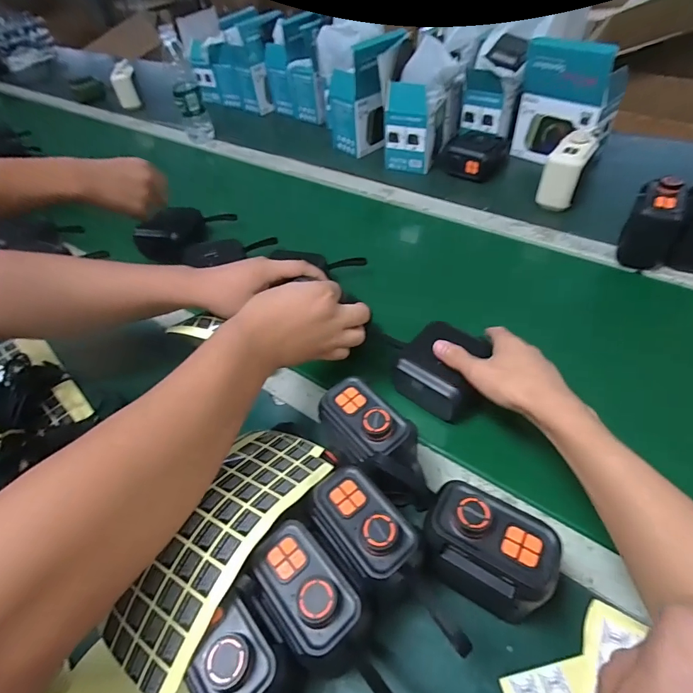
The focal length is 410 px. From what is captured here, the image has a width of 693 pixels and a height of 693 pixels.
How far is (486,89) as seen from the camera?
740 millimetres

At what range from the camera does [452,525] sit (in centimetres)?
28.6

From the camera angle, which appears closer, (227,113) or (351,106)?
(351,106)

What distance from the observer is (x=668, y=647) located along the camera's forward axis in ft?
0.48

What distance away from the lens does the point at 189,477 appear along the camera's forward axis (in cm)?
25.3

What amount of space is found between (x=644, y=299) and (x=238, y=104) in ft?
3.47

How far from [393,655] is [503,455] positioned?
218 mm

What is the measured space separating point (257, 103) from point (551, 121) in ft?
2.35

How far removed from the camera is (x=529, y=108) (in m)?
0.74

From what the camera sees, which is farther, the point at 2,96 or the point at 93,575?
the point at 2,96

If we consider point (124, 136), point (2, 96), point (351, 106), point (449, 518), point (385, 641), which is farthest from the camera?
point (2, 96)

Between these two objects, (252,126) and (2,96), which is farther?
(2,96)

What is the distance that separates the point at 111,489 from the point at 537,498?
1.276 feet

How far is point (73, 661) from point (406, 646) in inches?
10.13

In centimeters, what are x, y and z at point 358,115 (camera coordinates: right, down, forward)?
(2.3, -45.2, 80.3)

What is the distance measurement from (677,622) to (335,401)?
254 millimetres

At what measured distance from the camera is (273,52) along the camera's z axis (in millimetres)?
955

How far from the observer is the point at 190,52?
3.453ft

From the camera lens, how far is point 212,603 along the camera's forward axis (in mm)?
252

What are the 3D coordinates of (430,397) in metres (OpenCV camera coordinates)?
(0.089, 0.054, 0.434)

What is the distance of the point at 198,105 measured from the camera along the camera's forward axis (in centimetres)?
93.0

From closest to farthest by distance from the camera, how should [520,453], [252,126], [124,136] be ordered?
1. [520,453]
2. [252,126]
3. [124,136]

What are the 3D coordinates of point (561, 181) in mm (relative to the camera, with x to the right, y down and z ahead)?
(336, -259, 642)
